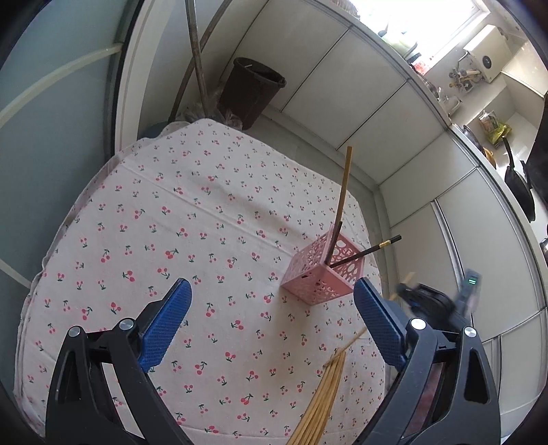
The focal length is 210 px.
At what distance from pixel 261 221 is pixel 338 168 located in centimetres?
108.0

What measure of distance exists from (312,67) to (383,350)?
1.139 metres

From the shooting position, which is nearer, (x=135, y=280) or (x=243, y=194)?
(x=135, y=280)

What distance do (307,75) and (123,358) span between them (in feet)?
3.837

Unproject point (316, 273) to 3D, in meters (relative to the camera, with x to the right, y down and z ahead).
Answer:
(0.055, 0.064, 0.266)

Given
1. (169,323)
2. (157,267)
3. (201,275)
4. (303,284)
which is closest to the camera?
(169,323)

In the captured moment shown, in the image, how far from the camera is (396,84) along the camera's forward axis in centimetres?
78.3

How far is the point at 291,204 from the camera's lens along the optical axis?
42.1 centimetres

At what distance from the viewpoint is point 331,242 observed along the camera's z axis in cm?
27.5

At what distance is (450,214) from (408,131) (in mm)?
553

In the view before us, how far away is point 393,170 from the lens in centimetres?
120.1

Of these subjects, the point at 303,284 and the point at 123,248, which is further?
the point at 303,284

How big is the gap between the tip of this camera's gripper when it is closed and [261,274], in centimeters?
19.0

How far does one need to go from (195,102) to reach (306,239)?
816mm

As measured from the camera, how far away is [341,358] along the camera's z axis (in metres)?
0.300

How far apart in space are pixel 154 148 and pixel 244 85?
23.63 inches

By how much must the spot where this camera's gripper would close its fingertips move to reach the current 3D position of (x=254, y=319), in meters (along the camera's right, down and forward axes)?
(-0.026, 0.098, 0.141)

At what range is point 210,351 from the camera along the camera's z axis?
218mm

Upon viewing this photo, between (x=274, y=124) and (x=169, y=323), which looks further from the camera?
(x=274, y=124)

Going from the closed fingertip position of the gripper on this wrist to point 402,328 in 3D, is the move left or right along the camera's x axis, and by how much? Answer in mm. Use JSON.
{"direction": "right", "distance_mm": 53}

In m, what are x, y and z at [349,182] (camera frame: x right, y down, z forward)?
(0.477, -0.261, 1.257)

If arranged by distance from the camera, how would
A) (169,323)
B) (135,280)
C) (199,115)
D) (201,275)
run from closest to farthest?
(169,323), (135,280), (201,275), (199,115)

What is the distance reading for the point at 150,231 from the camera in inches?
9.92

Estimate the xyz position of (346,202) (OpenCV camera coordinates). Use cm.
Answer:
(19.9, -5.9, 55.1)

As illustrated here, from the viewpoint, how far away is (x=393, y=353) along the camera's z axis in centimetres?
6.3

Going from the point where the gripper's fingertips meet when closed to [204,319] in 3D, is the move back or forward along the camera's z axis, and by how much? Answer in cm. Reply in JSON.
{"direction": "forward", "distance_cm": 10.5}

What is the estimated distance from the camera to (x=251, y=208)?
0.364m
